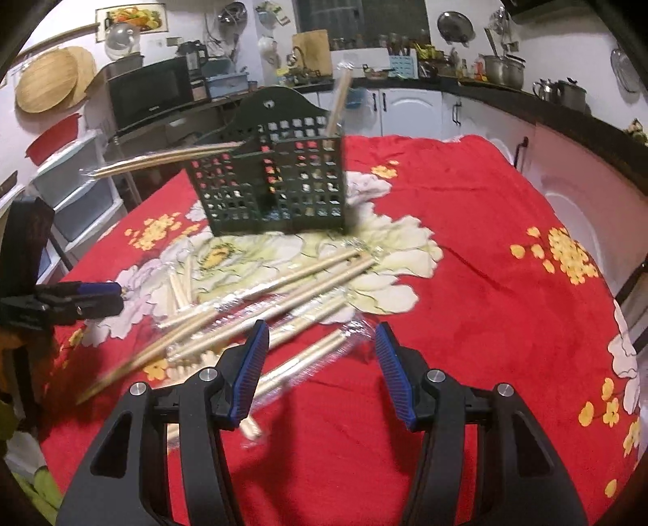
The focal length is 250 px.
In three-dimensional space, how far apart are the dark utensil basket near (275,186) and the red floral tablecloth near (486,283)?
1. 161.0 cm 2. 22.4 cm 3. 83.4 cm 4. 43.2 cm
2
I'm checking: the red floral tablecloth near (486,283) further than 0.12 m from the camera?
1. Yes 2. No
1
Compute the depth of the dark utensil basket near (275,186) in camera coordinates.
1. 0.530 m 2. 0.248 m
2
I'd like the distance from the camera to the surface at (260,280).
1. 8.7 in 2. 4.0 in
1
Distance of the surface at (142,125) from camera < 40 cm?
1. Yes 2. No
2
